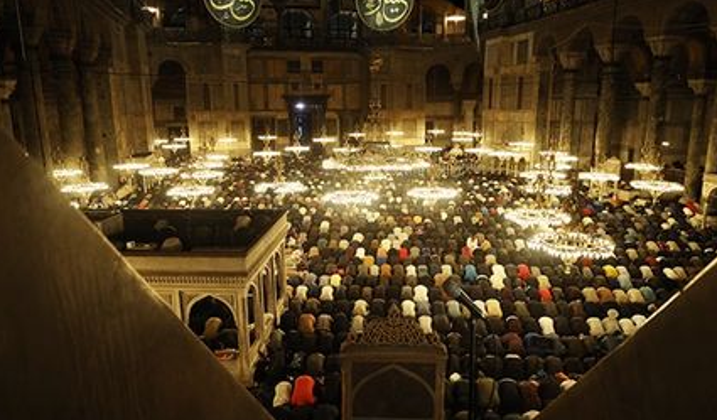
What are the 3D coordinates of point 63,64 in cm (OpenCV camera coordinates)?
(-727, -356, 1333)

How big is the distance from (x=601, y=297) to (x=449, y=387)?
3724 millimetres

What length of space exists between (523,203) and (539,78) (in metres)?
9.41

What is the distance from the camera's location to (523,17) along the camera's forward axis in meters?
22.1

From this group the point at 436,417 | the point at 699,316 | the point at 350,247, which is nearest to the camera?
the point at 699,316

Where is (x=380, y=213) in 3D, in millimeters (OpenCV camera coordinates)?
(619, 102, 14817)

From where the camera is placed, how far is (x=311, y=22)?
30749 millimetres

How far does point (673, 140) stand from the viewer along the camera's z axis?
20.3m

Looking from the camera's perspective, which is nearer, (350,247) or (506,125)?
(350,247)

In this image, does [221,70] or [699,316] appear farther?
[221,70]

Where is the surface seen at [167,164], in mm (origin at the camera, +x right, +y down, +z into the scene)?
(-8383, -1989, 23567)

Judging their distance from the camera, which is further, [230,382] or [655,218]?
[655,218]

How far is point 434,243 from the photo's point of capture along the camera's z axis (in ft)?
38.2

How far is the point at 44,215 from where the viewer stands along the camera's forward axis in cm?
79

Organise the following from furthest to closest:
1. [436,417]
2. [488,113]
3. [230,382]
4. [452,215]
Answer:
[488,113] → [452,215] → [436,417] → [230,382]

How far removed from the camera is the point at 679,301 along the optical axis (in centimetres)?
112

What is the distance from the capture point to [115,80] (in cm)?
1784

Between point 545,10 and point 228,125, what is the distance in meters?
15.4

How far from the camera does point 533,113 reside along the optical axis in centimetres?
2172

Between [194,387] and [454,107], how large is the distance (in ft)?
97.9

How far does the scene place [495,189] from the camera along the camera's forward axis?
18002 mm

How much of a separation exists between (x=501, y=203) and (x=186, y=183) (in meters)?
9.28

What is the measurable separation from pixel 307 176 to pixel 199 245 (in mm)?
12811
